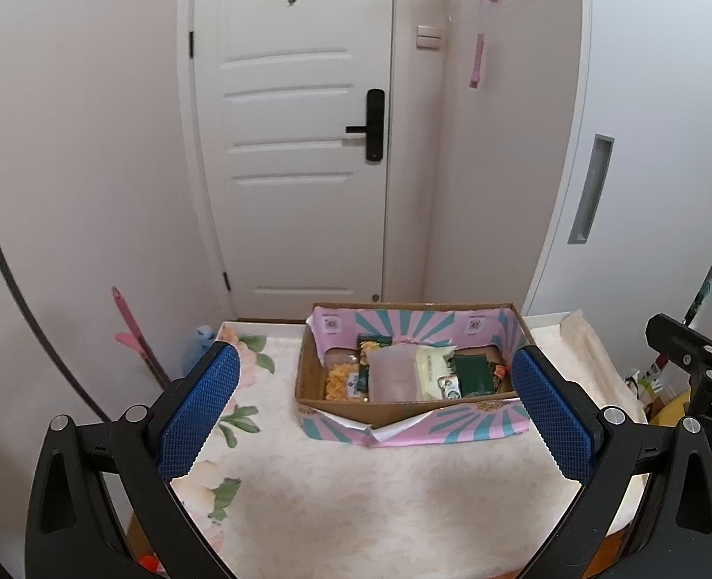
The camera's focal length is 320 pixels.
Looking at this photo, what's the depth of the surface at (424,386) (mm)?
Approximately 424 millimetres
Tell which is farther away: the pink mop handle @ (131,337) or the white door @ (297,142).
The white door
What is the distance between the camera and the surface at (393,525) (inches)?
Approximately 12.1 inches
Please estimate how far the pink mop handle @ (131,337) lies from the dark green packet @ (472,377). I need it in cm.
Approximately 65.9 centimetres
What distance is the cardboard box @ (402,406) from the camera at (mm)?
Approximately 341 millimetres
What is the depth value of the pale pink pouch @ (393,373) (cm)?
Approximately 41.3 centimetres
